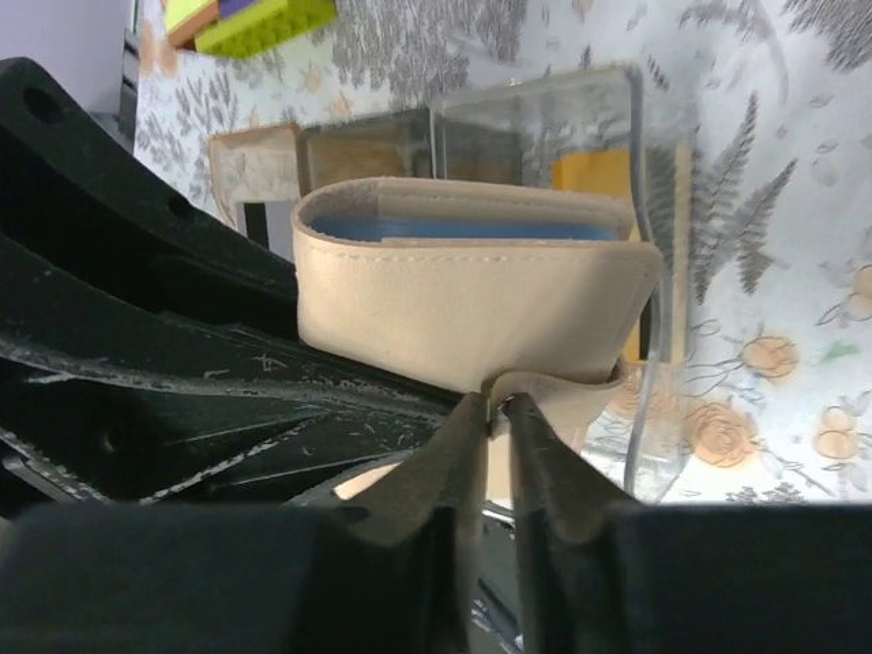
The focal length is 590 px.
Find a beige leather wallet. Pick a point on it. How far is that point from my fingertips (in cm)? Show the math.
Where the fingertips would meet: at (495, 406), depth ~ 14.9 cm
Beige leather wallet: at (474, 314), depth ~ 13.0 cm
Forward = object depth - fingertip depth = 13.0 - 14.9 = -1.9 cm
Right of the fingertips ~ -0.4 cm
Down from the fingertips ~ -2.3 cm
Straight-line distance = sqrt(forward**2 + right**2 + down**2) = sqrt((-1.9)**2 + (-0.4)**2 + (-2.3)**2) = 3.0 cm
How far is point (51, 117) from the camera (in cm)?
12.2
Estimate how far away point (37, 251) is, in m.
0.123
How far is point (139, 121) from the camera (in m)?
0.485
